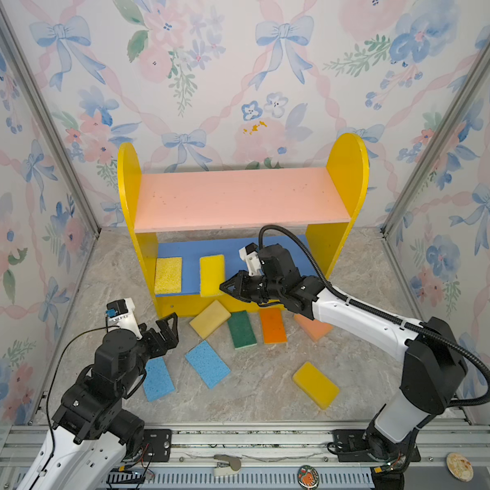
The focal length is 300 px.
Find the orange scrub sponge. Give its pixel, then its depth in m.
(273, 322), 0.962 m
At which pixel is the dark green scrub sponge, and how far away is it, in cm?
(239, 325), 94.6 cm
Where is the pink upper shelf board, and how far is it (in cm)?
(313, 203), 88.6 cm
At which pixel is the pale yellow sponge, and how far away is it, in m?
(214, 315), 0.961 m
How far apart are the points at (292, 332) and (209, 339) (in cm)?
26.1
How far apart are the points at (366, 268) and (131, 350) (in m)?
0.913
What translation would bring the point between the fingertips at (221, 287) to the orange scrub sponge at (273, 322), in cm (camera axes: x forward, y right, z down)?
14.8, 16.1, 12.4
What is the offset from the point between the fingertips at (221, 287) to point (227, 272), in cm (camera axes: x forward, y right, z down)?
1.8, 1.4, -4.0
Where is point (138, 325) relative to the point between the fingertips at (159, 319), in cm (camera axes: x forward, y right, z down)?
-0.8, -4.8, 1.3
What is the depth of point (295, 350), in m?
0.918
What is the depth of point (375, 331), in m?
0.507
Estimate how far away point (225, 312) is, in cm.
95.8
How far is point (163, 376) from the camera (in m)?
0.852
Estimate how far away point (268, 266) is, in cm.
65.0
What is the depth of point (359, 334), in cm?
54.2
